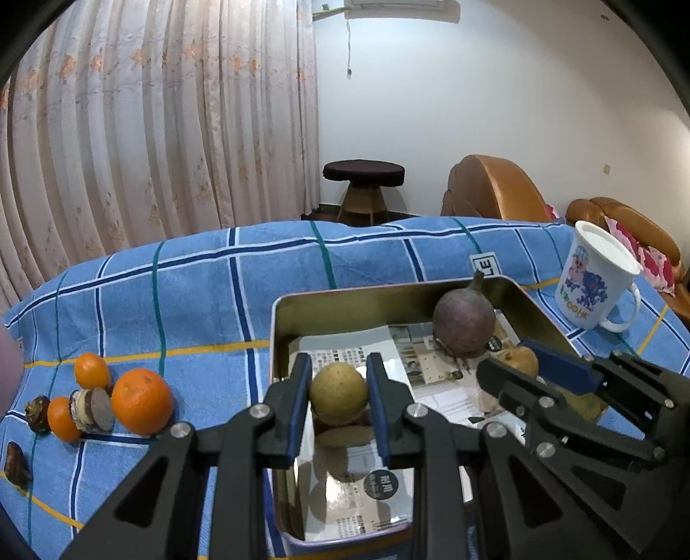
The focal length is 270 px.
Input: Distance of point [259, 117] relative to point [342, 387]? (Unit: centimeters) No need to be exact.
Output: 176 centimeters
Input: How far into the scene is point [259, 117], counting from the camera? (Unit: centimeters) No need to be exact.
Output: 134 centimeters
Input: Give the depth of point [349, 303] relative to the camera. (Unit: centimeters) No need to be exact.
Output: 19 centimeters
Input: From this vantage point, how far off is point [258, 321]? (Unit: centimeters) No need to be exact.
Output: 20 centimeters
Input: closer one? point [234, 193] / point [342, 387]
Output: point [342, 387]
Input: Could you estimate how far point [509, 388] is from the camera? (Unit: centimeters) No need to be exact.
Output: 9 centimeters
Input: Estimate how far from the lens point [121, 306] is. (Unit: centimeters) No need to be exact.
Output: 18 centimeters
